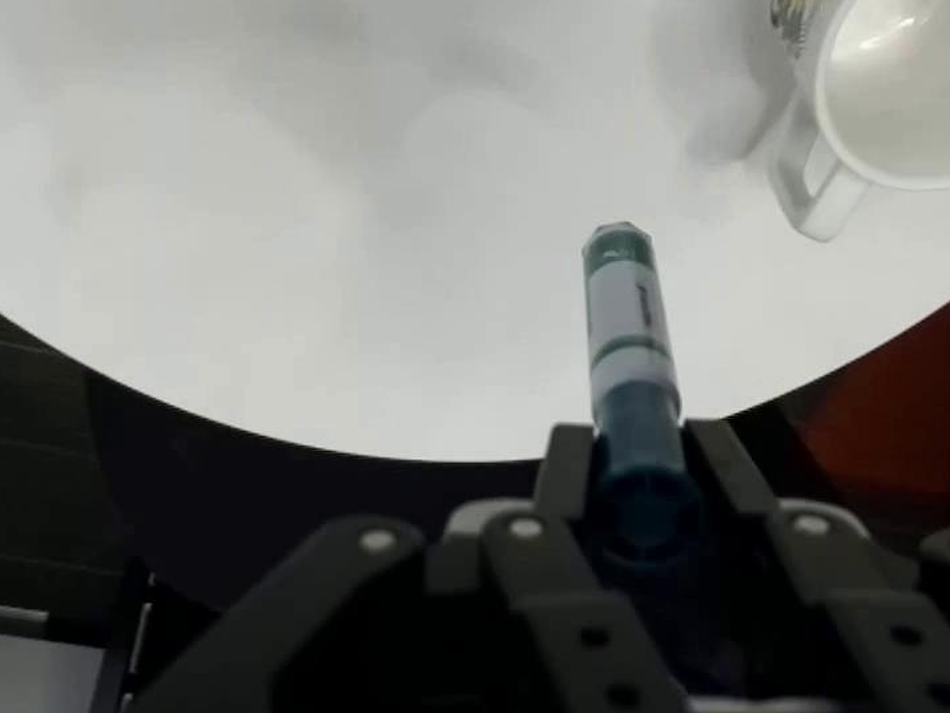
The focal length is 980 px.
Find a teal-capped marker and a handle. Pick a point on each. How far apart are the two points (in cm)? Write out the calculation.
Teal-capped marker: at (647, 492), depth ≈ 14.3 cm
Handle: at (818, 210), depth ≈ 34.7 cm
Difference across the image ≈ 12.8 cm
Depth difference = 34.7 - 14.3 = 20.4 cm
Total distance = √(difference across the image² + depth difference²) = √(12.8² + 20.4²) = 24.1 cm
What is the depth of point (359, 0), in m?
0.368
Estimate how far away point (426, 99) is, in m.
0.394
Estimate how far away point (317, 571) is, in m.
0.117
